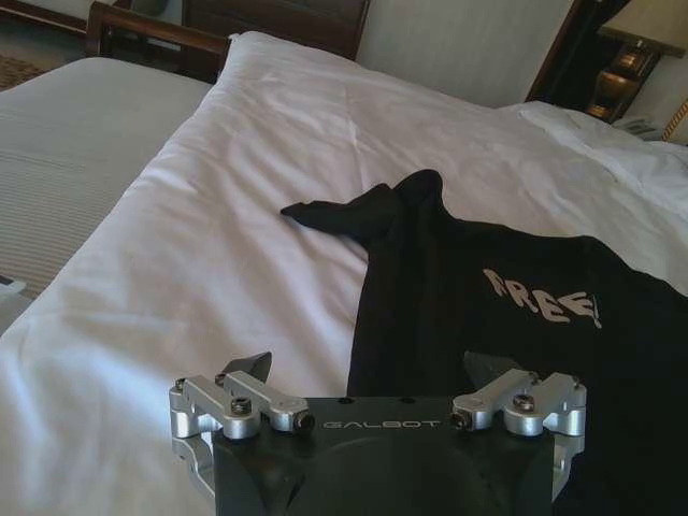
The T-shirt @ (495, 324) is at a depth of 42.7 cm.
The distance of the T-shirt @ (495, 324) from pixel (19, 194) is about 75.0 cm.
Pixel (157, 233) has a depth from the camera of 40.9 cm.
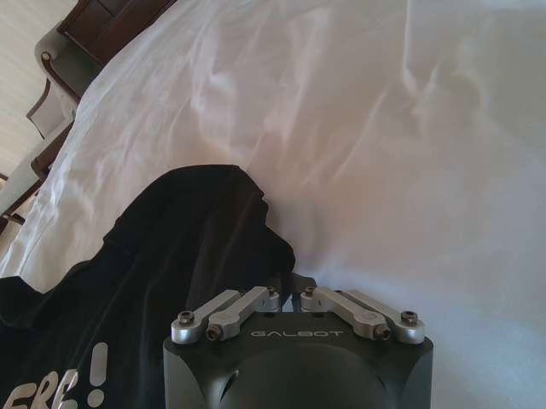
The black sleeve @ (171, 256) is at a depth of 30.9 cm.
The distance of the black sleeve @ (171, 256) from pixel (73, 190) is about 46.8 cm.
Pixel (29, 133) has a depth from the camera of 348.7 cm.
